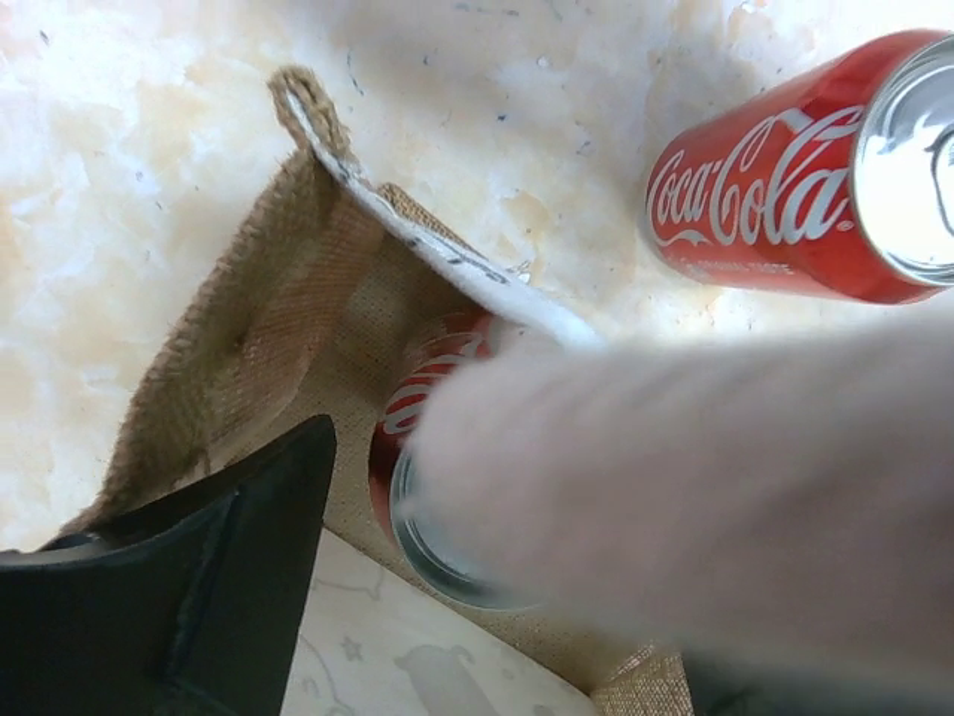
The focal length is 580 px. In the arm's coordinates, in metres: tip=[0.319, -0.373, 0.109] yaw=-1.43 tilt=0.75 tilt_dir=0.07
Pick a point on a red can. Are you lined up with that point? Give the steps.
Red can: at (816, 190)
Going straight down, the gripper lands at: (477, 377)
Gap right in the picture ≈ 0.075 m
Gap up in the picture ≈ 0.059 m
Picture right, in the arm's axes = (cos(yaw), sin(yaw)) = (cos(-1.43), sin(-1.43)) = (0.140, -0.990)
Picture up, in the arm's axes = (-sin(yaw), cos(yaw)) = (0.990, 0.140)
Move = gap right × picture right + gap up × picture up = 0.075 × (0.140, -0.990) + 0.059 × (0.990, 0.140) = (0.069, -0.066) m
Target = tip + move = (0.319, -0.373) + (0.069, -0.066) = (0.388, -0.439) m
Distance to move = √(0.069² + (-0.066)²) = 0.095 m
Lined up (within 0.02 m)? 0.095 ≥ 0.02, so no
